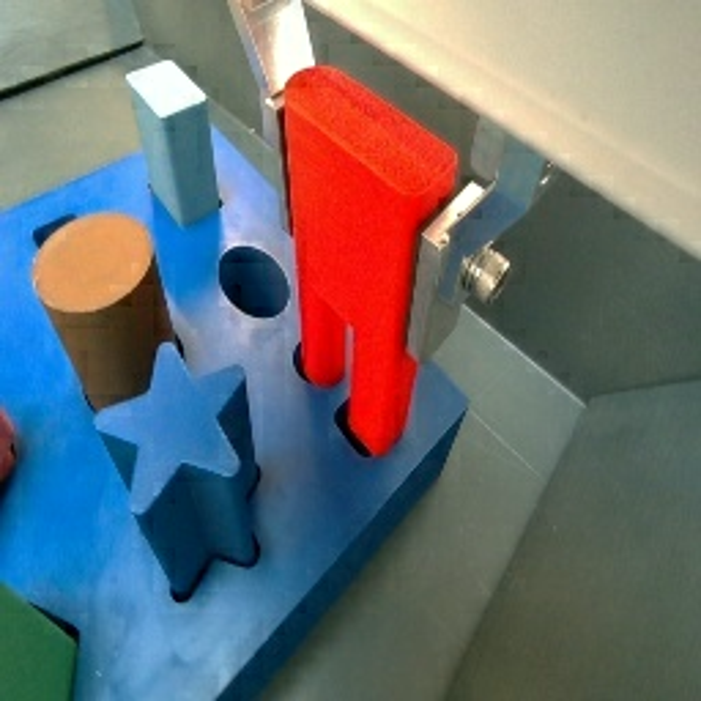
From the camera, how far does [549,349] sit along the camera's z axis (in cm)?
26.9

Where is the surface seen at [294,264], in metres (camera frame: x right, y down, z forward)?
(-0.026, -0.035, 0.232)

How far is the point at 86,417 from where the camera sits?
0.582ft

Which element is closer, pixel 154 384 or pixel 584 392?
pixel 154 384

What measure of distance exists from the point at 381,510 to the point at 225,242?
139mm

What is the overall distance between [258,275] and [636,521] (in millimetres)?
206

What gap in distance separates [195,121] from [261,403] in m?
0.114

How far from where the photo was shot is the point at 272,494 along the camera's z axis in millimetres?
168

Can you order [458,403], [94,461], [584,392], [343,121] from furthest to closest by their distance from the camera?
[584,392]
[458,403]
[94,461]
[343,121]

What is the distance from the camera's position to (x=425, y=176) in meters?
0.101

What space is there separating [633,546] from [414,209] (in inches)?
6.05

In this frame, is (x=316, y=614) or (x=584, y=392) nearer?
(x=316, y=614)

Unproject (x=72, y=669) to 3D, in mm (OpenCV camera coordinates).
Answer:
(-84, 75, 132)

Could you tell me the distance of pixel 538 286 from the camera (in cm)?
26.4

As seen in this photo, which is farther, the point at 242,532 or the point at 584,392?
the point at 584,392

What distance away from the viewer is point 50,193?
0.245 m

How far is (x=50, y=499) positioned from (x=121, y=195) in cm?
14.4

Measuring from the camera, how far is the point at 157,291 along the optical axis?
16.1cm

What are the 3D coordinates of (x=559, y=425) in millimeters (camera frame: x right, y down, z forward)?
(130, 34, 255)

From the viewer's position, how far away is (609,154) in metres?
0.065

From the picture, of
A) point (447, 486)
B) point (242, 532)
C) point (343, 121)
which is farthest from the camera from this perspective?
point (447, 486)

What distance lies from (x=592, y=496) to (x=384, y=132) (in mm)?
174

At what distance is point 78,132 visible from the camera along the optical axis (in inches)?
14.30
